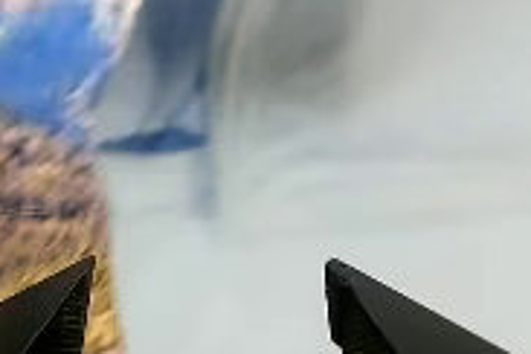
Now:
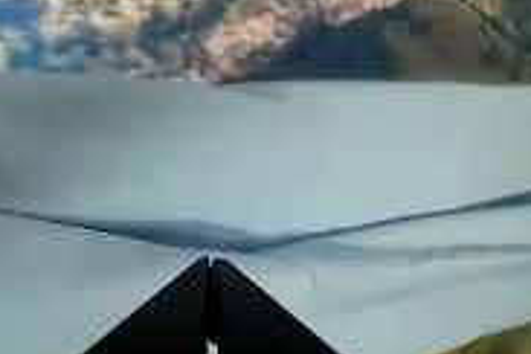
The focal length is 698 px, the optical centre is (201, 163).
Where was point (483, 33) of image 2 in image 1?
out of view
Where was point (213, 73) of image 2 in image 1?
out of view
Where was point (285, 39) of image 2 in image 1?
out of view
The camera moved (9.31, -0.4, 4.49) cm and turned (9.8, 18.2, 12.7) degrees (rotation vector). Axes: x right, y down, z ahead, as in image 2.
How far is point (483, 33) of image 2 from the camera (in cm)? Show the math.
Same point in image 1: out of view, so can't triangulate
Depth ≈ 43.6 cm
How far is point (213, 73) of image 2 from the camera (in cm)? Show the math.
Same point in image 1: out of view, so can't triangulate
Depth ≈ 32.4 cm
